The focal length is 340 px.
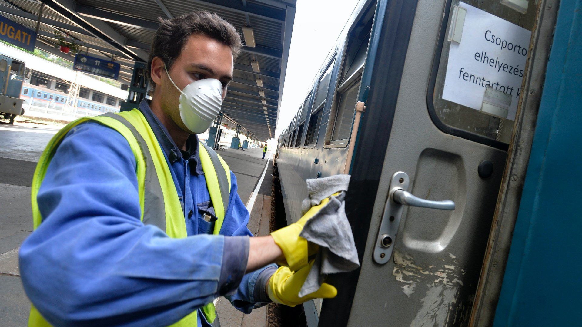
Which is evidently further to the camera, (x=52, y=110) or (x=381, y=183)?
(x=52, y=110)

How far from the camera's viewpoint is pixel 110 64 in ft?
45.8

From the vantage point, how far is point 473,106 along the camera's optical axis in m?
1.30

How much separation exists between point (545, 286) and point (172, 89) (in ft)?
5.26

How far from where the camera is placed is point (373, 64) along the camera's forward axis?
4.12 feet

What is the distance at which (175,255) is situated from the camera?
81 cm

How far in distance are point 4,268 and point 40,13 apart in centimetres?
939

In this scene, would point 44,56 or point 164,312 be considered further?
point 44,56

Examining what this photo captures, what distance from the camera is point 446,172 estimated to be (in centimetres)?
129

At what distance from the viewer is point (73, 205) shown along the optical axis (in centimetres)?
78

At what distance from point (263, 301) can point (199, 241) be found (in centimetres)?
73

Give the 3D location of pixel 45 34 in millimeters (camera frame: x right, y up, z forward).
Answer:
(-9883, 5194, 13484)

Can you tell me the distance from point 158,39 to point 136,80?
13298mm

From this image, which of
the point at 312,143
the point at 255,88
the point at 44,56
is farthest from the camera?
the point at 44,56

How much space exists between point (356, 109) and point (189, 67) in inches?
30.6

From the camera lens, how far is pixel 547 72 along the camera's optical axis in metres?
1.17

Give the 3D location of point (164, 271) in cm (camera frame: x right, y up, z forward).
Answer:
(-30, -25, 79)

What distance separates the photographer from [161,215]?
111cm

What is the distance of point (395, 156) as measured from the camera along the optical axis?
1.23 metres

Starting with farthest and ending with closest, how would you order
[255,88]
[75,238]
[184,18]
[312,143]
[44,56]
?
1. [44,56]
2. [255,88]
3. [312,143]
4. [184,18]
5. [75,238]

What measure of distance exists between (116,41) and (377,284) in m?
12.4

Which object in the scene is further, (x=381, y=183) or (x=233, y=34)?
(x=233, y=34)

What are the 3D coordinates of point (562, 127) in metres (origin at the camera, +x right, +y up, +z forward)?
(0.87, 0.11, 1.08)
